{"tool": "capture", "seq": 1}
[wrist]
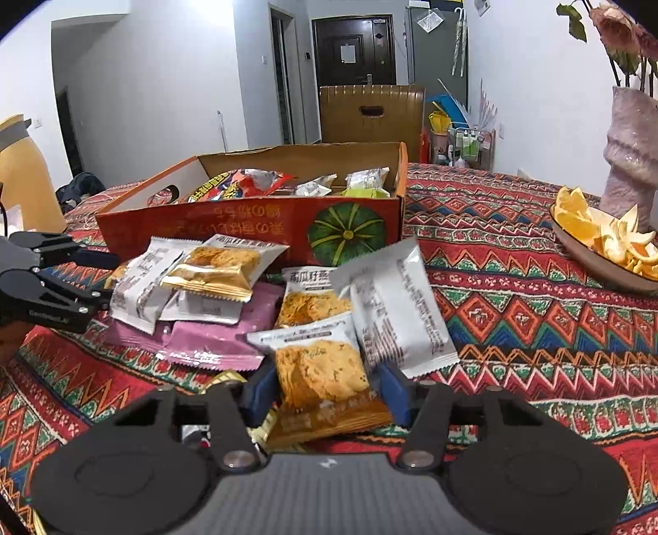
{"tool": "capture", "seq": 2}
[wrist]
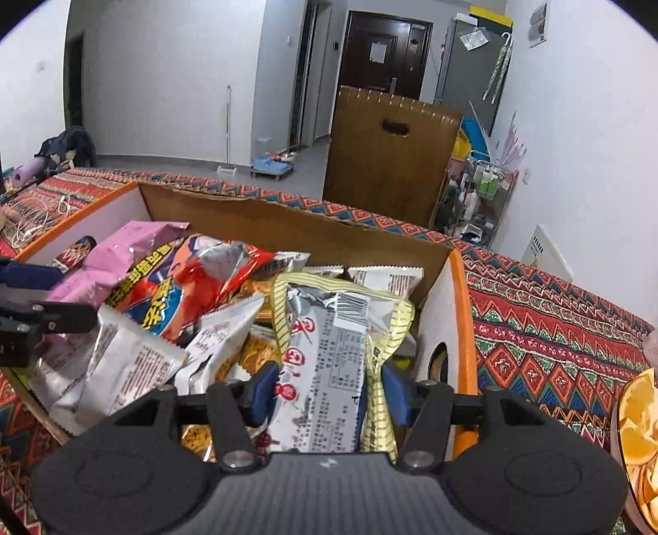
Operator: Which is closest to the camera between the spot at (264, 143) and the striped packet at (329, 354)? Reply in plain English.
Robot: The striped packet at (329, 354) is nearer the lens.
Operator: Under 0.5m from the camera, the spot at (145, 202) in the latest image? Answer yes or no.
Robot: yes
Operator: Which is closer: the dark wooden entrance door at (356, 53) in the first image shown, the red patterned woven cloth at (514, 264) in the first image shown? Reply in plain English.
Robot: It looks like the red patterned woven cloth is nearer.
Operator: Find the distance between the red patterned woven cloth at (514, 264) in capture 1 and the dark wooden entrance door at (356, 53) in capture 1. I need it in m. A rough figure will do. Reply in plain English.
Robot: 4.6m or so.
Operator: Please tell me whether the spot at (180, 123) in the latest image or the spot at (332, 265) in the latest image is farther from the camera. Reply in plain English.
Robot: The spot at (180, 123) in the latest image.
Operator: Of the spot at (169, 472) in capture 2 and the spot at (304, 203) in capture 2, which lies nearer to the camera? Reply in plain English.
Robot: That's the spot at (169, 472) in capture 2.
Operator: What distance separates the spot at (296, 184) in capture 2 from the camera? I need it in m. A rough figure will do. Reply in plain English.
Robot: It's about 2.5m away.
